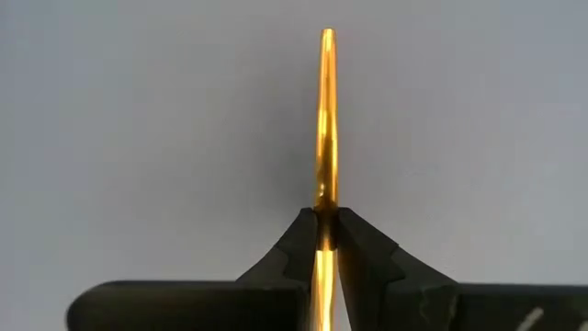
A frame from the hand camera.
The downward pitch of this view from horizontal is 76°.
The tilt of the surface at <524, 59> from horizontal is 0°.
